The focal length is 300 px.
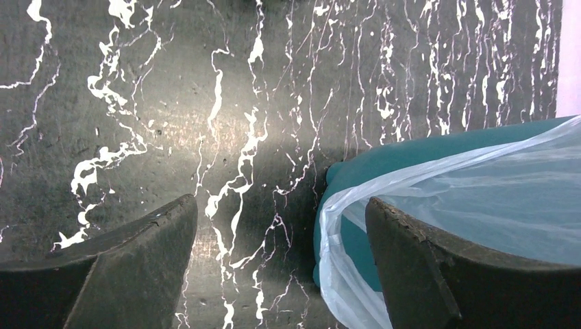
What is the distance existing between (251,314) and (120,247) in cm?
25.5

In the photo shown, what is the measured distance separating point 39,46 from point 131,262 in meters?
0.223

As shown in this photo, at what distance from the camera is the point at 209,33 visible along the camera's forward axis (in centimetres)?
27.8

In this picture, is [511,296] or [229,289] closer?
[511,296]

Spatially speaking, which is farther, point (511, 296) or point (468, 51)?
point (468, 51)

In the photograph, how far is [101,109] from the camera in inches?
9.31

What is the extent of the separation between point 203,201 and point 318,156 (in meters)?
0.138

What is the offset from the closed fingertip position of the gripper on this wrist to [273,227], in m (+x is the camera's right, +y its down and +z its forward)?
(-0.010, 0.046, 0.164)

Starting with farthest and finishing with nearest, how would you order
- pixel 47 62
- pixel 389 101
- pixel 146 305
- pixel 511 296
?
pixel 389 101
pixel 47 62
pixel 146 305
pixel 511 296

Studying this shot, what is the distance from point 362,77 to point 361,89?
0.016 metres

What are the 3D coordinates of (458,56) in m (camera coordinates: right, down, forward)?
(0.279, -0.178, 0.472)

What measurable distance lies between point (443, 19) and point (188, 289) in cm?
50.9

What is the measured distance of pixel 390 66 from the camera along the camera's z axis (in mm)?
395

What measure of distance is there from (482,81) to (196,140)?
497 millimetres

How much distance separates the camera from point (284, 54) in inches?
12.49

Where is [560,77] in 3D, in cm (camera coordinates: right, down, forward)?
(61.8, -20.1, 65.8)

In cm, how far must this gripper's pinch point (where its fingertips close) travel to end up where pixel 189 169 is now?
14.9

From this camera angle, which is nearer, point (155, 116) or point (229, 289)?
point (155, 116)

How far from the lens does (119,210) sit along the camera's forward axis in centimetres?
24.4

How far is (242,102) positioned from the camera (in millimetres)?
294

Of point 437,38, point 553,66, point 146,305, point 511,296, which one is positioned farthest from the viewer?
point 553,66

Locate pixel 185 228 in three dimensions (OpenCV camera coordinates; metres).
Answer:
(-0.045, 0.027, 0.132)

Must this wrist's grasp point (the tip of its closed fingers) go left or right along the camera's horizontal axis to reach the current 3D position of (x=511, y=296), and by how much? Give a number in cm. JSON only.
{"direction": "right", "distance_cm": 4.4}

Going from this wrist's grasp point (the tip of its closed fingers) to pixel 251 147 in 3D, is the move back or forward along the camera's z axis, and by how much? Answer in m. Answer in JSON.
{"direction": "forward", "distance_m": 0.151}

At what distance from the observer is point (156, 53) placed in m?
0.256

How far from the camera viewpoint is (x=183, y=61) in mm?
267

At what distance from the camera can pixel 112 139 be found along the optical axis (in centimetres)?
24.1
